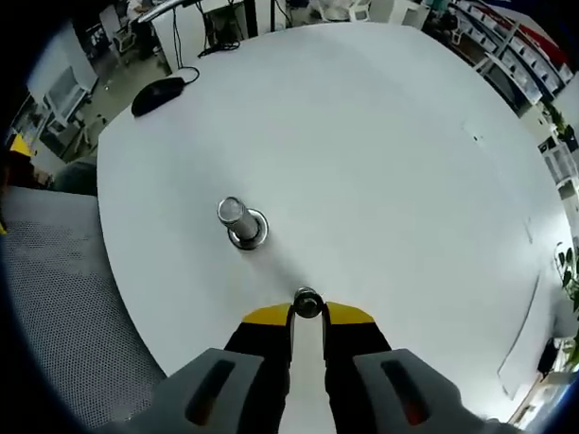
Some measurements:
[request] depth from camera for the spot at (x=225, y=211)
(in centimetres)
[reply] About 12.3 centimetres
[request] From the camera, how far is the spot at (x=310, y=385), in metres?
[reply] About 0.149 metres
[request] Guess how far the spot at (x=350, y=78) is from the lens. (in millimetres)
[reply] About 267 millimetres
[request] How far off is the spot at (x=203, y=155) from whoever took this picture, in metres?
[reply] About 0.220 metres
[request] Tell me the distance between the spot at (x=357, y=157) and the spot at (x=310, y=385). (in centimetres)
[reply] About 26.2 centimetres
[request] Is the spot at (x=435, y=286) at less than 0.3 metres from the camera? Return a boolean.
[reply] True
